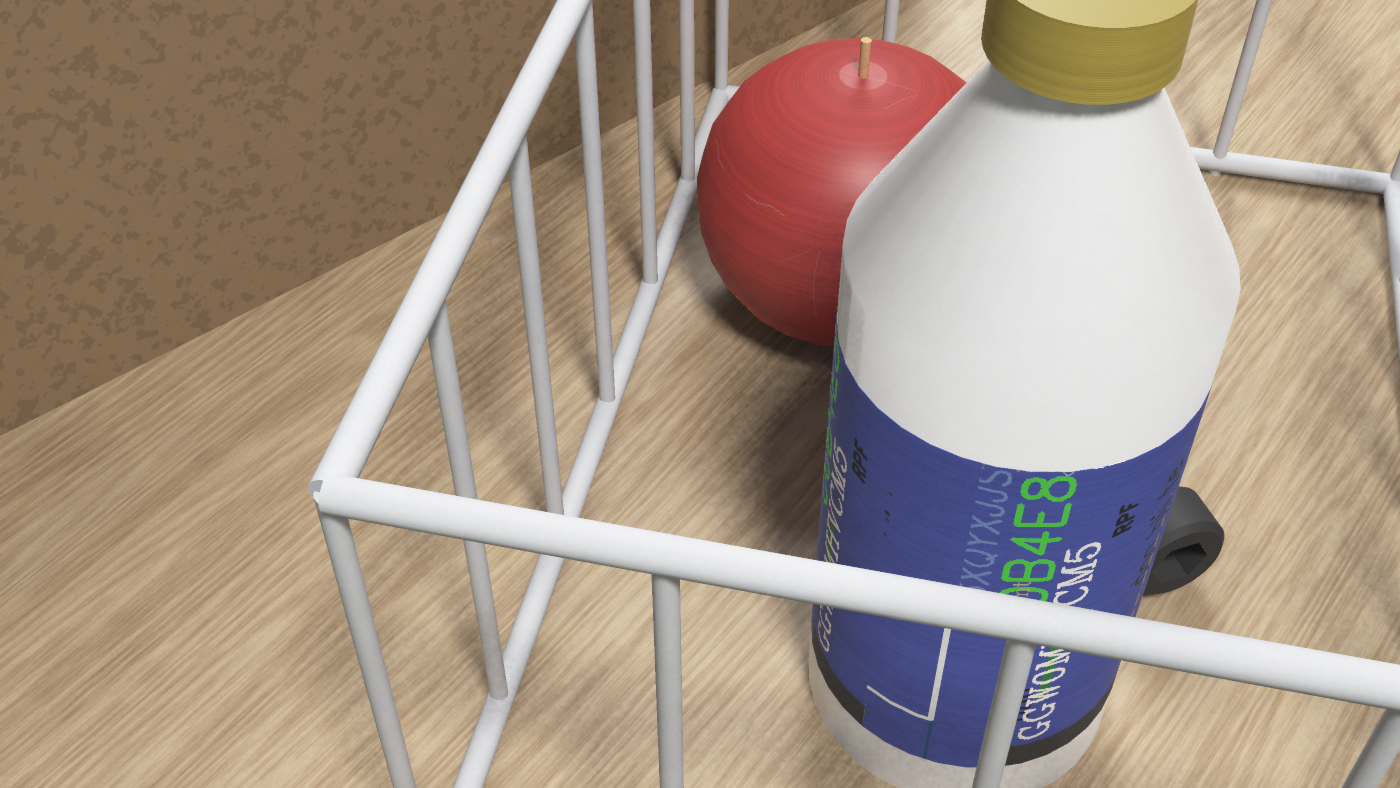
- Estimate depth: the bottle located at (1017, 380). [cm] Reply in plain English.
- The bottle located at (1017, 380) sits about 25.2 cm away.
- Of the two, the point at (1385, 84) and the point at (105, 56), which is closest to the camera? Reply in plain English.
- The point at (105, 56), by the look of it.
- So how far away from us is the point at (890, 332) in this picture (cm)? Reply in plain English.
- Depth: 26.1 cm.
